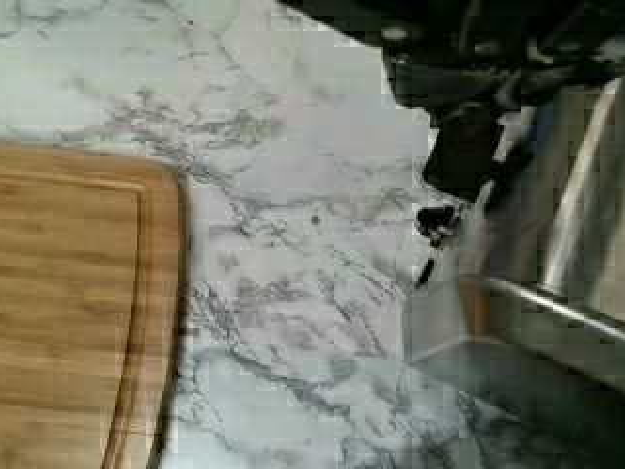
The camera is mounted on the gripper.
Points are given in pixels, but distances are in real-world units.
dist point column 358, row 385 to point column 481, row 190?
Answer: Close to 6.8in.
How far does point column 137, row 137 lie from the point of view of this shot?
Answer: I'd estimate 16.7in.
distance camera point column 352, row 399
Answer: 15.0in or so.
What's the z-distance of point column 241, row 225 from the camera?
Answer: Close to 16.1in.
